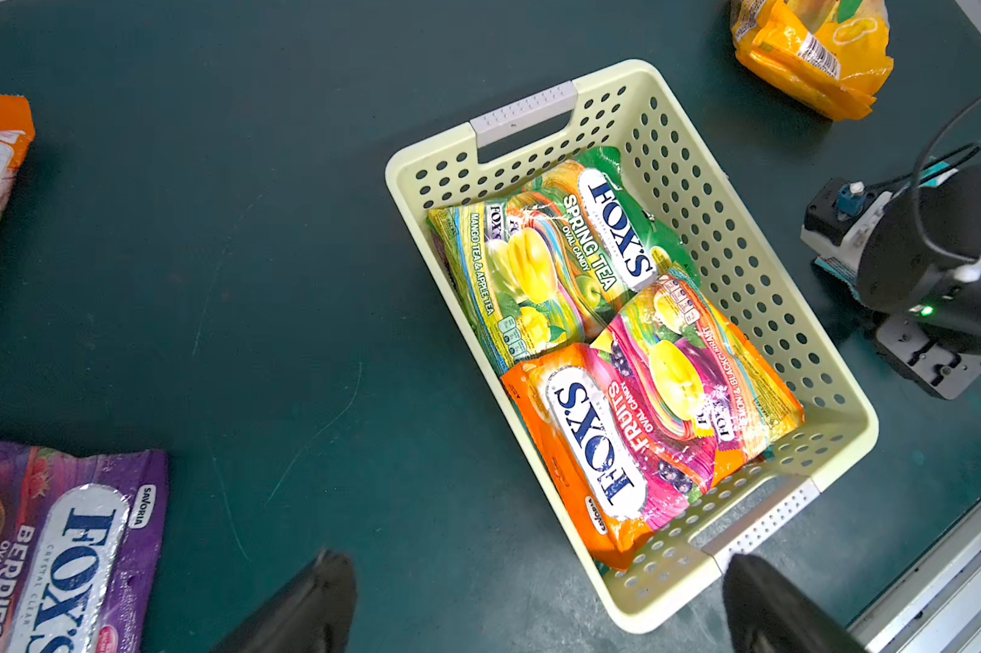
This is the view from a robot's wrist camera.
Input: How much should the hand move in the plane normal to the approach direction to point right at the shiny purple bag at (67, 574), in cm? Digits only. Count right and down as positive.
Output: [-26.0, 12.0]
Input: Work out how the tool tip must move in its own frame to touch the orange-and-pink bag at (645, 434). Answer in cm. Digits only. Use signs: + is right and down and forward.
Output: [6.8, 8.0, 15.1]
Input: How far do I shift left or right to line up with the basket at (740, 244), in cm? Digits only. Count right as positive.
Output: 14.3
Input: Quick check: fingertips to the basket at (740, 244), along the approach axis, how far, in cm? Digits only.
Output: 23.0
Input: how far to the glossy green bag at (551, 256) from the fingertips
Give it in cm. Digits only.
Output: 23.1
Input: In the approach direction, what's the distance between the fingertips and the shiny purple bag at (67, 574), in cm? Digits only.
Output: 8.6
